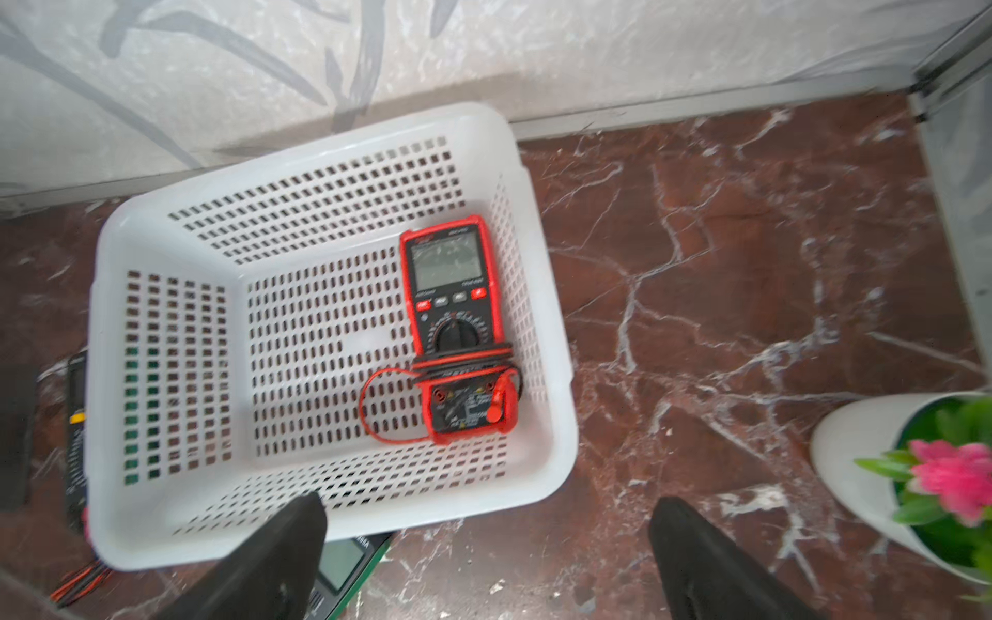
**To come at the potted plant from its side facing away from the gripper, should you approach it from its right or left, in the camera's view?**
right

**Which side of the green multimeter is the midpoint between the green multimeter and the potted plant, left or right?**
right

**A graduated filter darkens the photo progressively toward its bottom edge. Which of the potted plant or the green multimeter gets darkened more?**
the green multimeter

